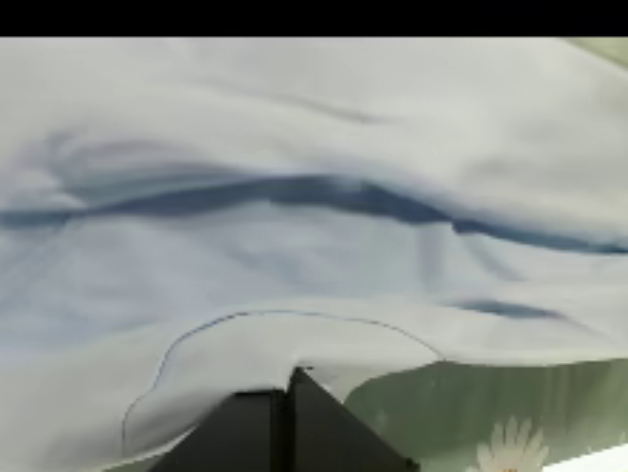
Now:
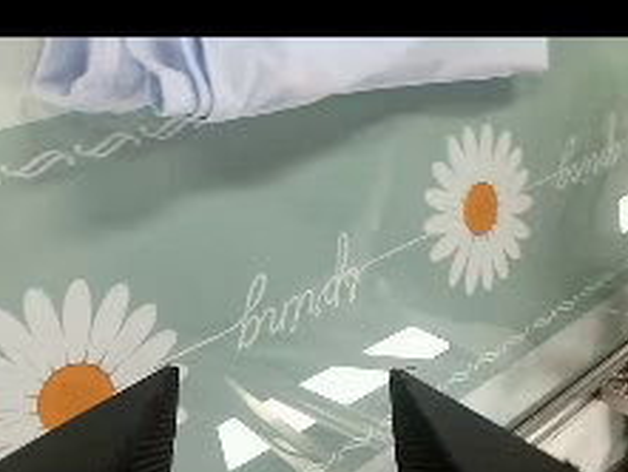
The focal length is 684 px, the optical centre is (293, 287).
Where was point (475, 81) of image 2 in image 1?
[530, 369]
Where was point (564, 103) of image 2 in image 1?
[592, 407]
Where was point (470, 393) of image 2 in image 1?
out of view
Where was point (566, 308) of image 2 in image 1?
out of view
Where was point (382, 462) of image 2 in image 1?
out of view
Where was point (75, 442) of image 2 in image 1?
on the gripper
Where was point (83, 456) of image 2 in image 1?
on the gripper
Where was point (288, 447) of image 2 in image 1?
out of view
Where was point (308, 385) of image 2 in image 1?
out of view
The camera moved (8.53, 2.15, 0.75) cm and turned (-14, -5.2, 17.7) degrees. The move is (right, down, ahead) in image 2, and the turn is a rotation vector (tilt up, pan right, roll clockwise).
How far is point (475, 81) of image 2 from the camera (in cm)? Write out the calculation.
Match in image 1: (530, 369)
Lens distortion: small
Without the rotation = (530, 369) rotated by (14, 5.2, -17.7) degrees = (593, 113)
Parallax in x = 593 - 475 = 118 px
Pixels from centre = 593 - 293 = 300 px
Depth = (focal length × move right - pixels from centre × move ahead) / parallax = (684 × 8.53 - 300 × 0.75) / 118 = (5834.52 - 225) / 118 = 5609.52 / 118 = 47.5 cm
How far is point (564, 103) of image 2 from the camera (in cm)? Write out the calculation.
Match in image 1: (592, 407)
Lens distortion: small
Without the rotation = (592, 407) rotated by (14, 5.2, -17.7) degrees = (667, 132)
Parallax in x = 667 - 564 = 103 px
Pixels from centre = 667 - 293 = 374 px
Depth = (focal length × move right - pixels from centre × move ahead) / parallax = (684 × 8.53 - 374 × 0.75) / 103 = (5834.52 - 280.5) / 103 = 5554.02 / 103 = 53.9 cm
